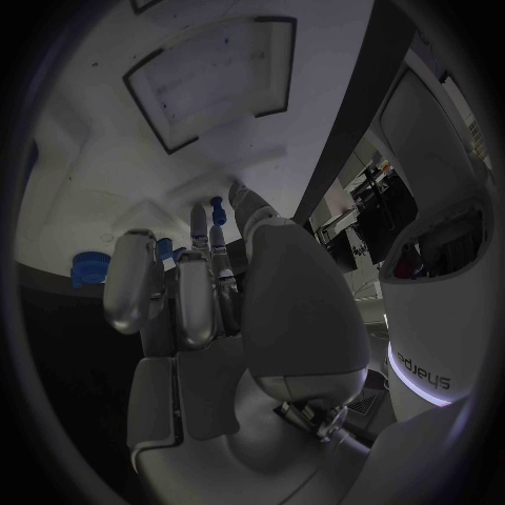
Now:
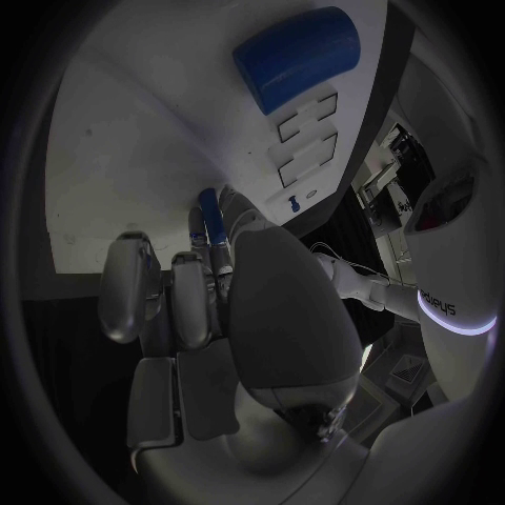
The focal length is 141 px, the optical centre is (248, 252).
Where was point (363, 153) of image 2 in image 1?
[335, 167]
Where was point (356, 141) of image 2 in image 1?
[331, 134]
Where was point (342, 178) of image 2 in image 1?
[303, 198]
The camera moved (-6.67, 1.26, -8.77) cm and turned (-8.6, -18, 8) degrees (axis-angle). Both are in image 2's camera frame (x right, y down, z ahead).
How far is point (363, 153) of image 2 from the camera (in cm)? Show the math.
Match in image 1: (335, 167)
Lens distortion: too large to triangulate
Depth ≈ 19.9 cm
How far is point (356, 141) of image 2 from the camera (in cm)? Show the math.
Match in image 1: (331, 134)
Lens distortion: too large to triangulate
Depth ≈ 15.4 cm
